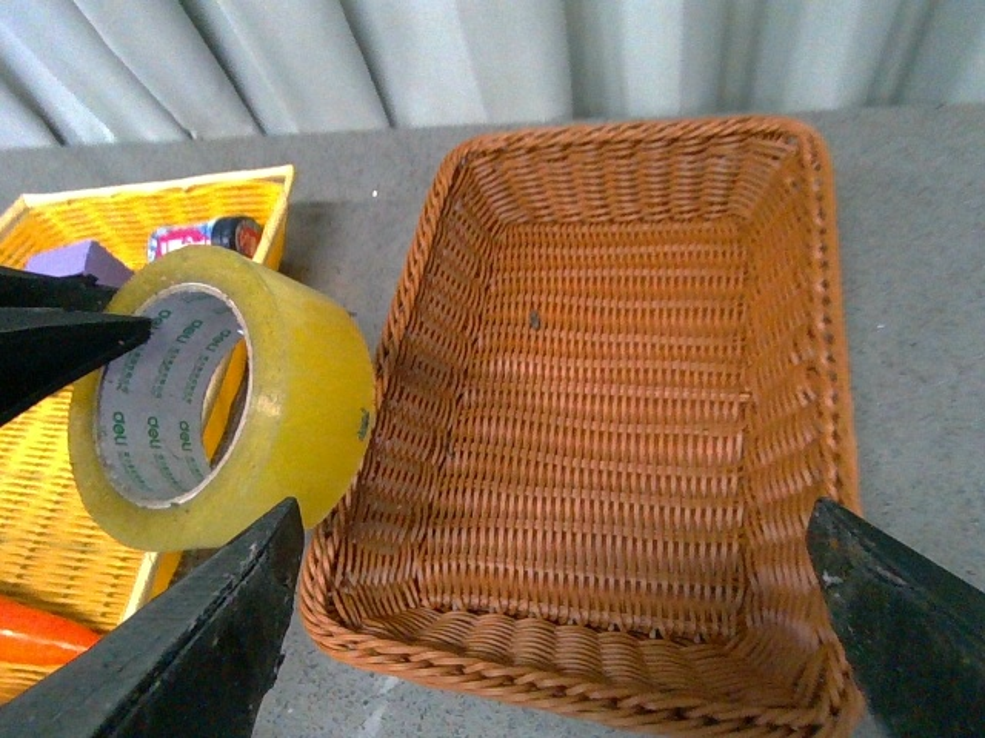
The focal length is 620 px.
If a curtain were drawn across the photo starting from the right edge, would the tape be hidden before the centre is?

No.

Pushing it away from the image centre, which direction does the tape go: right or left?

Left.

